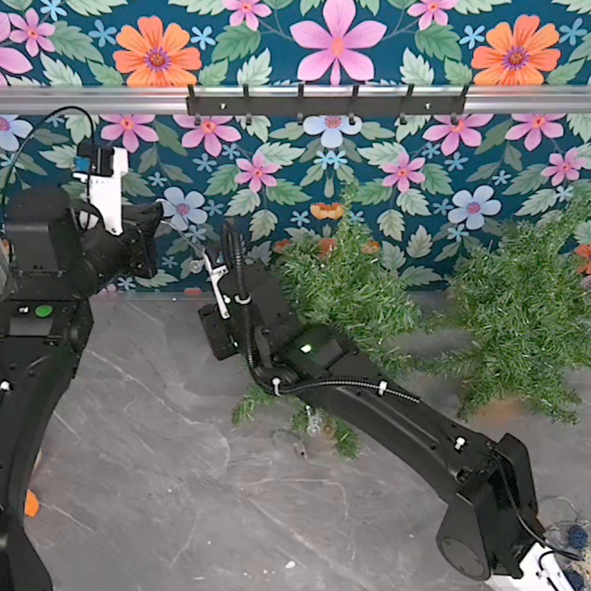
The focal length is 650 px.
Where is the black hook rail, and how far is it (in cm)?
(199, 106), 93.3 cm
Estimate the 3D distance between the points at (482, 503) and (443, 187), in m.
0.655
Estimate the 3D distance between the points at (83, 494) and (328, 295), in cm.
49.0
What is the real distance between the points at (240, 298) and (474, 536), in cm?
33.3
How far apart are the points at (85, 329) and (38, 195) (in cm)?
13.3
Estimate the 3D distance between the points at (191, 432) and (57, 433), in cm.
21.5
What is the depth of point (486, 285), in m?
0.911
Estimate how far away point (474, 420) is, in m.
0.946
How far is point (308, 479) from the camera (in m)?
0.992
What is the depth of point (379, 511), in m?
0.958
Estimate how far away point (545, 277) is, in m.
0.799
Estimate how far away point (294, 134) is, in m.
1.017
